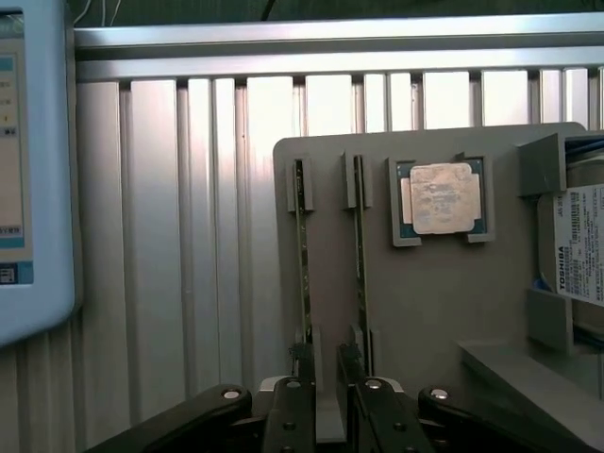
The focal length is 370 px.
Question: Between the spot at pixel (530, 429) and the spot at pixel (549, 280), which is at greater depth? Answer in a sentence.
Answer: The spot at pixel (549, 280) is the farther one.

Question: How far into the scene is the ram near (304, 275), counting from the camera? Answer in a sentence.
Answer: The camera is 23.8 cm from the ram near (304, 275).

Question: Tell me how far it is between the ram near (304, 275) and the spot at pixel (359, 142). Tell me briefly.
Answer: 9.4 cm or so.

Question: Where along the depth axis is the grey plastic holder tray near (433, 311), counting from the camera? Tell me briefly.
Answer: Approximately 24.5 cm.

